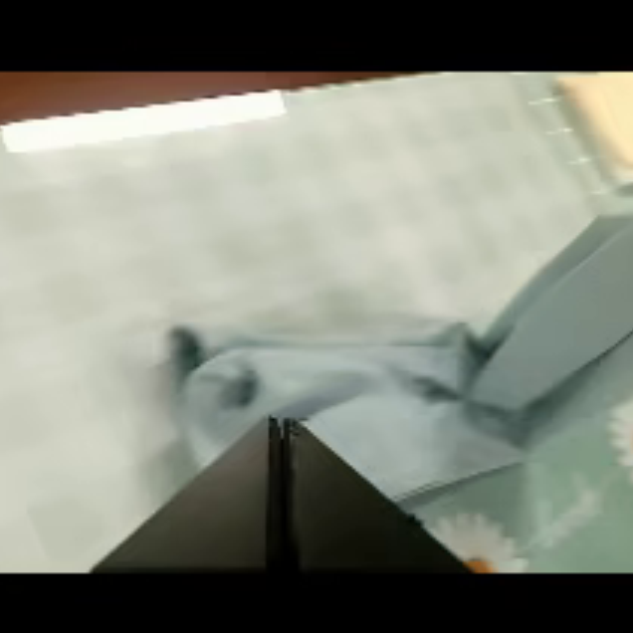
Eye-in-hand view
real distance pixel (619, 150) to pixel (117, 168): 0.688 metres
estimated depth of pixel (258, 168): 0.663 metres
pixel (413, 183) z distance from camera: 0.754 metres
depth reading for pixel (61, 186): 0.559 metres
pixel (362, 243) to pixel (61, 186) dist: 0.277 metres
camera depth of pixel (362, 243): 0.685 metres
